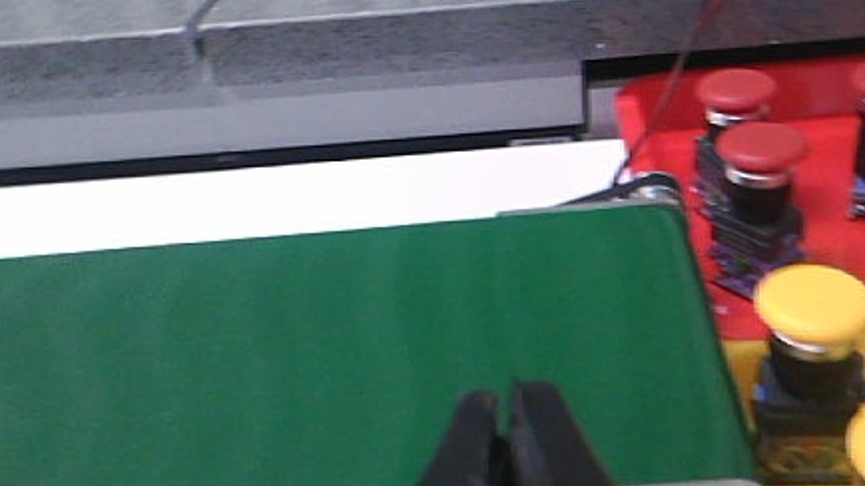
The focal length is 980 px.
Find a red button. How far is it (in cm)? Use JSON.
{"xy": [756, 148], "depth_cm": 41.6}
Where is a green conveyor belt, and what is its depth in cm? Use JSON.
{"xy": [256, 377], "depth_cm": 33.3}
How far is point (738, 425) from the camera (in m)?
0.295
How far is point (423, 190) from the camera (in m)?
0.570
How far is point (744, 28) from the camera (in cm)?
55.3
